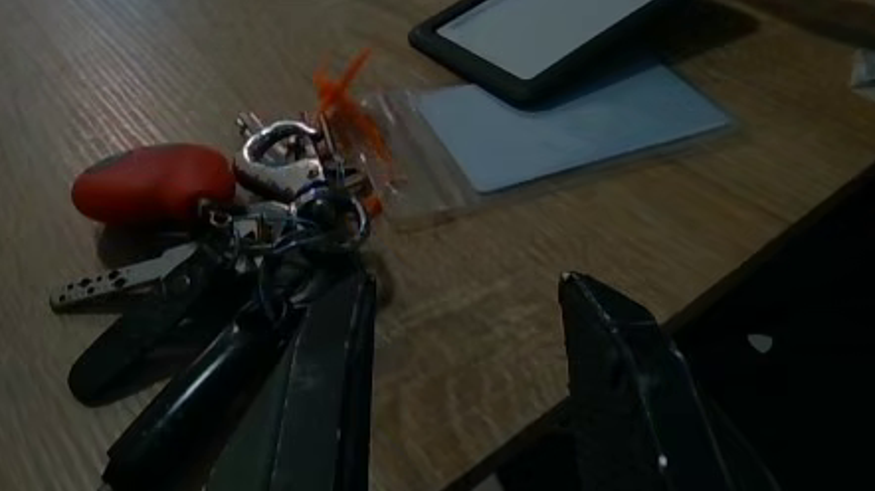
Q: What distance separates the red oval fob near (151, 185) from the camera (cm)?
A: 20.8 cm
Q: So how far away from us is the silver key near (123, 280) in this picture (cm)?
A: 20.2 cm
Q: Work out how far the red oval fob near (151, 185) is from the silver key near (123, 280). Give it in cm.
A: 2.6 cm
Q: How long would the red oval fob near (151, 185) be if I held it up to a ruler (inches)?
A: 1.7 in
